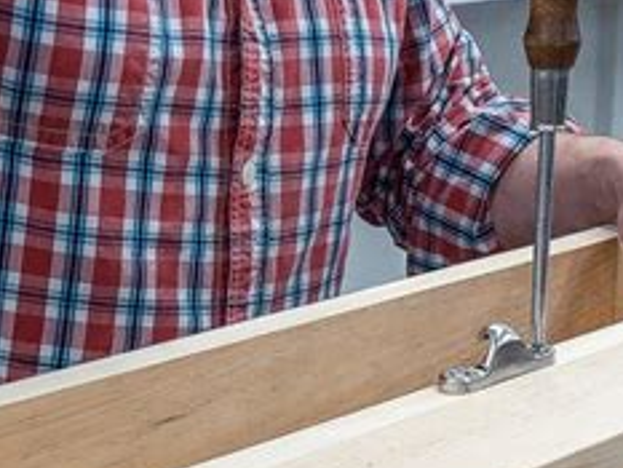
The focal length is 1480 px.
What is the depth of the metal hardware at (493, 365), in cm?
57.2
